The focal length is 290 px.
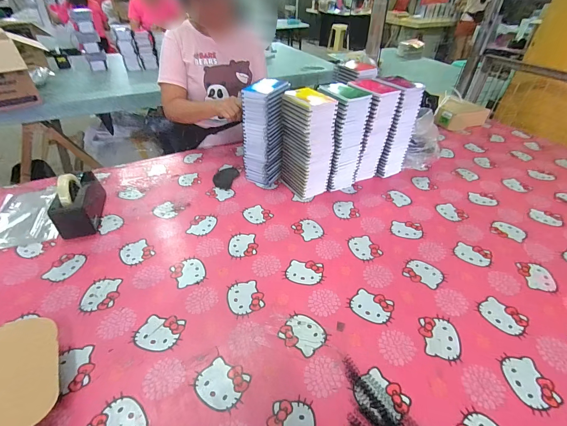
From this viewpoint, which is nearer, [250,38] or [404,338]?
[404,338]

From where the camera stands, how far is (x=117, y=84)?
2046 mm

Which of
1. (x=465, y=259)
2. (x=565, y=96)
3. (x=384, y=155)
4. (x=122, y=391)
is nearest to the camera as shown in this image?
(x=122, y=391)

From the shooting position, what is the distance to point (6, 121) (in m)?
1.509

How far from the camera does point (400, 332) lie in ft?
1.809

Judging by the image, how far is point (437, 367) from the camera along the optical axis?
50.1 cm

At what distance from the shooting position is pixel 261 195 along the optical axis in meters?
0.895

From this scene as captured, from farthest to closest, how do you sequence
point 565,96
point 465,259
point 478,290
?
point 565,96, point 465,259, point 478,290

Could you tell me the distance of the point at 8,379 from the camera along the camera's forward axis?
425mm

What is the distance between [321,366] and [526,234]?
67.7 centimetres

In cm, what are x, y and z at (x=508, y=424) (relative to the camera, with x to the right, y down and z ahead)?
(34.4, 32.3, 43.8)

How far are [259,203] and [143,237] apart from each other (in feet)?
1.079

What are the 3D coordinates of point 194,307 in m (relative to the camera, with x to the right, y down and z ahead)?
(-0.182, 0.193, 0.586)

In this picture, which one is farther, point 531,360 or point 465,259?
point 465,259

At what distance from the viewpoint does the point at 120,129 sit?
230.5 centimetres

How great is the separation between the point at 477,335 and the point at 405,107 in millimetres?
618

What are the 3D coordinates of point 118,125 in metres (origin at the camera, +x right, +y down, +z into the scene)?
(-1.325, -0.697, 2.299)

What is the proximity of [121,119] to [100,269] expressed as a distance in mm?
2044

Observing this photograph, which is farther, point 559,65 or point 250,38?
point 559,65

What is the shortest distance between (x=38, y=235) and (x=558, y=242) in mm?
1355

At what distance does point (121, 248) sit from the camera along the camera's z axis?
2.330 feet

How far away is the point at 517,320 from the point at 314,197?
554 mm

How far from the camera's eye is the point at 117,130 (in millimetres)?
2297
